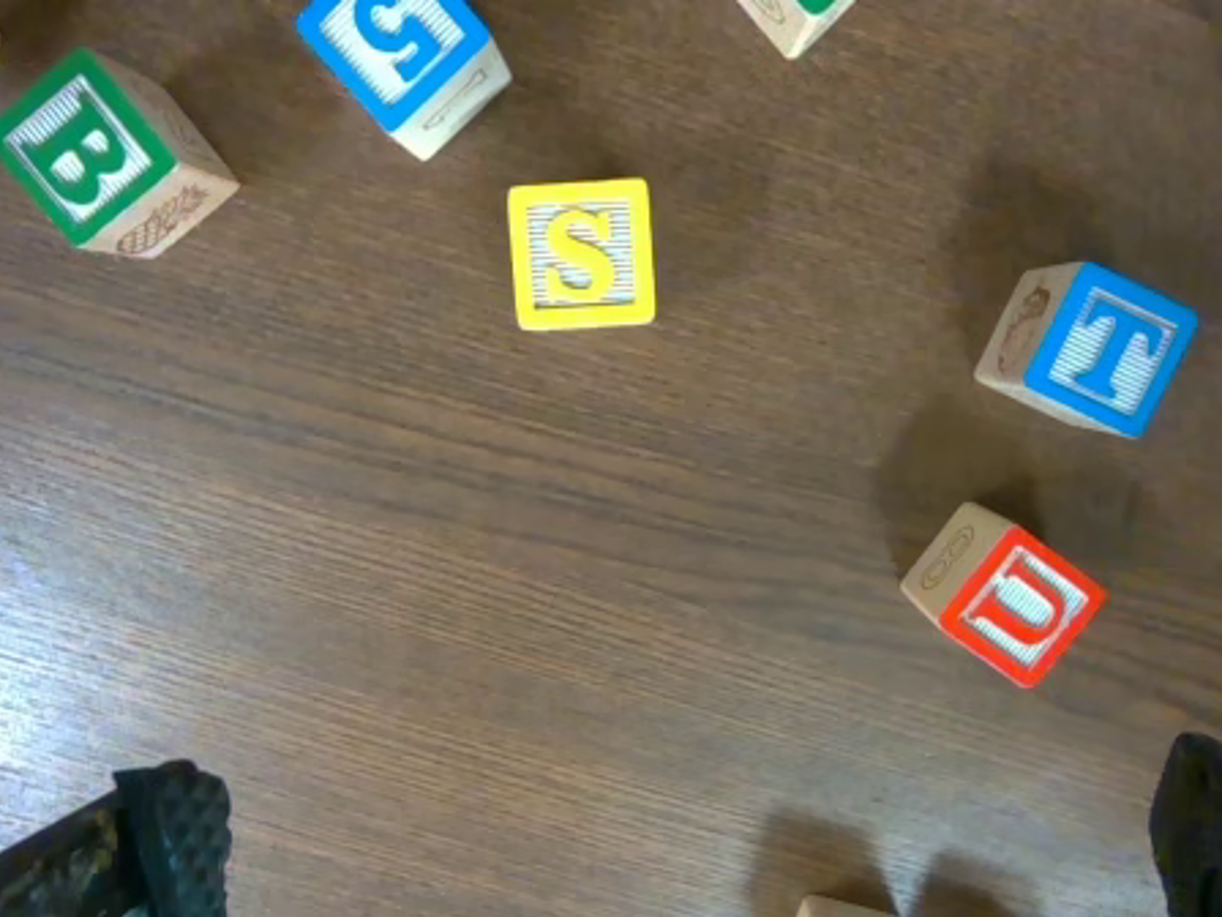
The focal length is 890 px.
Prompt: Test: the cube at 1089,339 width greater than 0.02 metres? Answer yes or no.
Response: yes

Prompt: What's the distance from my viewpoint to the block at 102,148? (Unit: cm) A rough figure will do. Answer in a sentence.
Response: The block at 102,148 sits 19 centimetres from the camera.

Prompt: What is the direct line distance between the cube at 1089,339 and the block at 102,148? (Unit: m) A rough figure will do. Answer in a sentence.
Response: Measured point to point, the cube at 1089,339 and the block at 102,148 are 0.22 metres apart.

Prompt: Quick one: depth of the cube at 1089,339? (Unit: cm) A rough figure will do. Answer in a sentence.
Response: The distance from the camera to the cube at 1089,339 is 20 centimetres.

